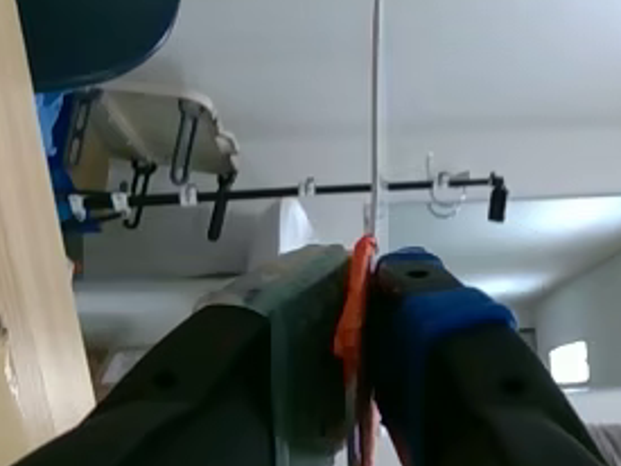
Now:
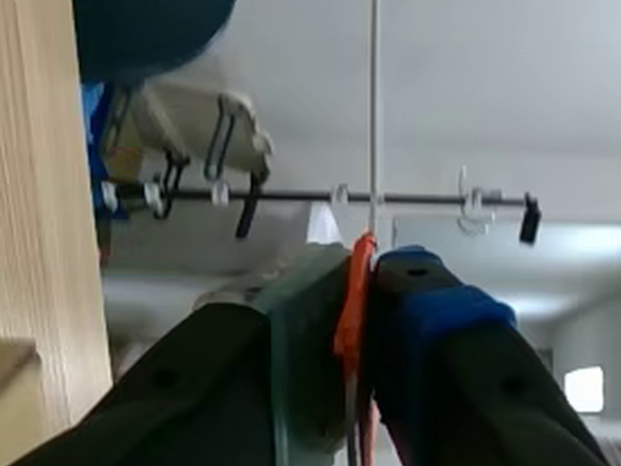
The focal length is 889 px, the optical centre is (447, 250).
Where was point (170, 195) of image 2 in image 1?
[139, 202]
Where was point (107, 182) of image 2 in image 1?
[74, 194]
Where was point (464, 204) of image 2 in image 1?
[431, 188]
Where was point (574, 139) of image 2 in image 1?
[537, 115]
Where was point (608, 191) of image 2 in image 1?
[574, 163]
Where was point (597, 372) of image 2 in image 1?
[580, 346]
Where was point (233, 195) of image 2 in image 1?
[202, 197]
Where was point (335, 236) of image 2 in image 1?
[310, 232]
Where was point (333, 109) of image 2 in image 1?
[294, 104]
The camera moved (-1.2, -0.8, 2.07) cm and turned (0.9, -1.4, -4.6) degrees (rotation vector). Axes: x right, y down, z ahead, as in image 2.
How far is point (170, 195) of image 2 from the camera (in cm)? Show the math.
Same point in image 1: (139, 202)
Lens distortion: small
Without the rotation = (139, 202) rotated by (-0.9, 1.4, 4.6) degrees = (168, 193)
Shift in x = 168 - 170 = -2 px, too small to triangulate
Depth by eye ≈ 186.5 cm
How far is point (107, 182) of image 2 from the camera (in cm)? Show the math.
Same point in image 1: (74, 194)
Lens distortion: small
Without the rotation = (74, 194) rotated by (-0.9, 1.4, 4.6) degrees = (105, 180)
Shift in x = 105 - 107 = -2 px, too small to triangulate
Depth by eye ≈ 189.1 cm
